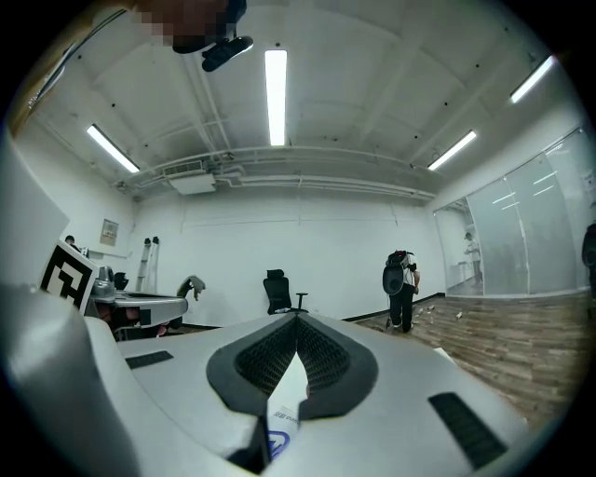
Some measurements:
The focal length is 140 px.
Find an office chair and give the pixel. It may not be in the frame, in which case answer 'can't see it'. column 280, row 291
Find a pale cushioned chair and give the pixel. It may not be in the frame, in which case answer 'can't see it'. can't see it
